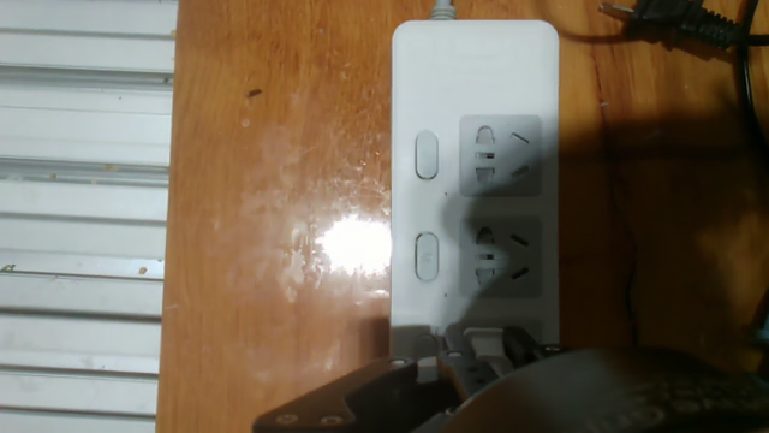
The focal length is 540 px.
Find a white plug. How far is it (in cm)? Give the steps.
Location: (474, 66)
Edge pixels: (393, 188), (556, 188)
Size in the image = 556 - 393 = 163 px
True size ≈ 6.8 cm
Depth = focal length × true size / size in the image = 540 × 6.8 / 163 = 22.5 cm
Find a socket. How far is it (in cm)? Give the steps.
Location: (500, 138)
Edge pixels: (460, 156), (542, 156)
Size in the image = 542 - 460 = 82 px
True size ≈ 3.4 cm
Depth = focal length × true size / size in the image = 540 × 3.4 / 82 = 22.4 cm
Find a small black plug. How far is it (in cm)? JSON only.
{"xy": [671, 22], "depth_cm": 23.9}
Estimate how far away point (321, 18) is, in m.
0.260
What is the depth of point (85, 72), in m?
0.265
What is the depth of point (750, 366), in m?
0.251
